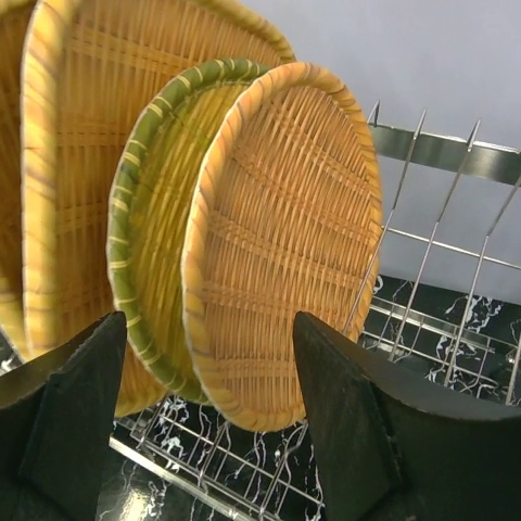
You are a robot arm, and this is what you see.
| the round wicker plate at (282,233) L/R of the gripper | right |
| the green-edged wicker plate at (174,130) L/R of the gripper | left |
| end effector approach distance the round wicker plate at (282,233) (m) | 0.070 |
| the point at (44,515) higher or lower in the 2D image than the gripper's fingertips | lower |
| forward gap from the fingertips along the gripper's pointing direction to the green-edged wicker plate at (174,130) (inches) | 3.2 |
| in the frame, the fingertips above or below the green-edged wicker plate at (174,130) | below |
